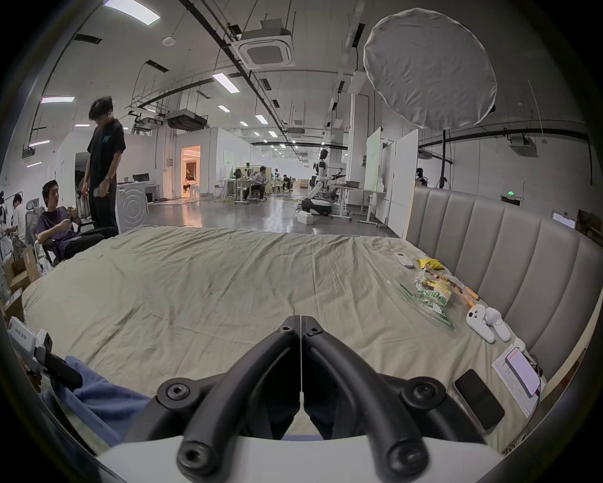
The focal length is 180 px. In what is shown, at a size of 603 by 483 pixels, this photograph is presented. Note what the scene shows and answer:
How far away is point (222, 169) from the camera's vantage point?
6366 mm

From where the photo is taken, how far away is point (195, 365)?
9.18 inches

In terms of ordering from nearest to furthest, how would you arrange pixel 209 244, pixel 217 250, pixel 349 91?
1. pixel 217 250
2. pixel 209 244
3. pixel 349 91

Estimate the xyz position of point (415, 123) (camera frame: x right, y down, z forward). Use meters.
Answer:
(0.759, -0.786, 0.857)

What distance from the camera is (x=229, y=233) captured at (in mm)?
951

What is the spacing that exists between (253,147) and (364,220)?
5746 mm

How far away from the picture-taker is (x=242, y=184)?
540.2cm

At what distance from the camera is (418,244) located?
0.86 meters

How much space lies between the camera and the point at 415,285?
495mm

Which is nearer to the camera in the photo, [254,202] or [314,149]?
[254,202]

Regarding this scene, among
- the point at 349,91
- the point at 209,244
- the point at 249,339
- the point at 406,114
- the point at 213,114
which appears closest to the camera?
the point at 249,339

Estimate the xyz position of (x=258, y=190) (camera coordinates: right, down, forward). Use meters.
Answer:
(-1.444, -1.705, 5.704)

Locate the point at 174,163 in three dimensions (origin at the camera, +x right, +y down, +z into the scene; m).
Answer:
(-5.305, -3.283, 5.748)

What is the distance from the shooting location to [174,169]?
5.81 m

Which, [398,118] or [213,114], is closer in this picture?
[398,118]

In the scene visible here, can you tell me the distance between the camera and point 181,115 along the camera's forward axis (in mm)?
4334

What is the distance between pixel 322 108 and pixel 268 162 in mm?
3245

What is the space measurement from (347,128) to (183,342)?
771.5 cm

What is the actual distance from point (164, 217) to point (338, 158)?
21.235ft

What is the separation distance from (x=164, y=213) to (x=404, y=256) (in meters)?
5.50

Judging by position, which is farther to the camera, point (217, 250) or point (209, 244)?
point (209, 244)

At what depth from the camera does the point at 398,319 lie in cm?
38.3

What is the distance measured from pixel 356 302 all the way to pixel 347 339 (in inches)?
5.54
